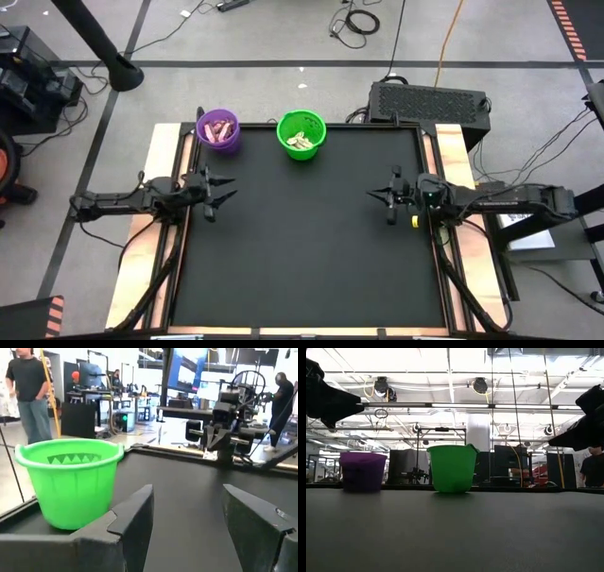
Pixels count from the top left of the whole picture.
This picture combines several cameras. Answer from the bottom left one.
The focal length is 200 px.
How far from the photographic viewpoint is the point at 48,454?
0.40 meters

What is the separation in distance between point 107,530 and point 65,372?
200.24 inches

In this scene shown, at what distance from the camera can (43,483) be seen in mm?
318

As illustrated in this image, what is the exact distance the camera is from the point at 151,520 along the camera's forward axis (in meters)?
0.10

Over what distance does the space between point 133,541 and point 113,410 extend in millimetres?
4662

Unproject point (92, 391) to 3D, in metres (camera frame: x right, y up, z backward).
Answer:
(-1.123, 1.359, -4.162)

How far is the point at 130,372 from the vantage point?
194.77 inches

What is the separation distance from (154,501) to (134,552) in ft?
1.29

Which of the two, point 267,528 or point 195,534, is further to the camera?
point 195,534

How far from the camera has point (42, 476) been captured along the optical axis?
31.1 centimetres

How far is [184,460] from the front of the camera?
733 millimetres

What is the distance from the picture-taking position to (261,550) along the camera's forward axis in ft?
0.22

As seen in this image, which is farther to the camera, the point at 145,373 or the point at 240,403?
the point at 145,373

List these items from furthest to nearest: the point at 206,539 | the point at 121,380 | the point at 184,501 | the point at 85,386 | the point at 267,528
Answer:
the point at 121,380 > the point at 85,386 > the point at 184,501 > the point at 206,539 > the point at 267,528

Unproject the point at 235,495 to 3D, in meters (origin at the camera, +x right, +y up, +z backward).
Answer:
(0.039, -0.016, -0.087)

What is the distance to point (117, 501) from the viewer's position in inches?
17.98

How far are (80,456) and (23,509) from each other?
5.59 inches

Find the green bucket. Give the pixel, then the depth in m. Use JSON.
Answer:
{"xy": [68, 482], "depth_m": 0.313}
